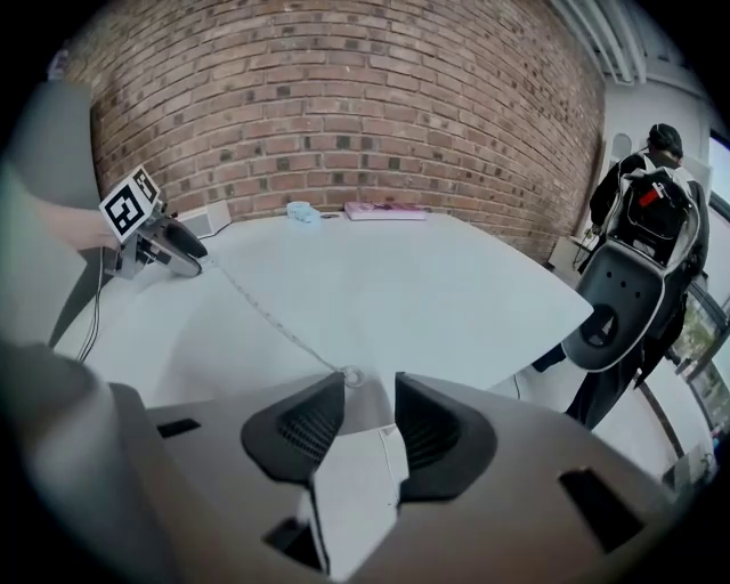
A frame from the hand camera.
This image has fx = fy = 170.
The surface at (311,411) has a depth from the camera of 6.6 cm.
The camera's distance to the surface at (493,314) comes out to 19.2 cm.
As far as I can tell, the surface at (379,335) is 16.4 cm from the camera.
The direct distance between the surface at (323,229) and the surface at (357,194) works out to 26.0 cm.
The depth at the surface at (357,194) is 56.7 cm.
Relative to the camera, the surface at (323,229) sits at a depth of 40.6 cm.
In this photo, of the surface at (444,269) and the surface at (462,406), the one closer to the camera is the surface at (462,406).
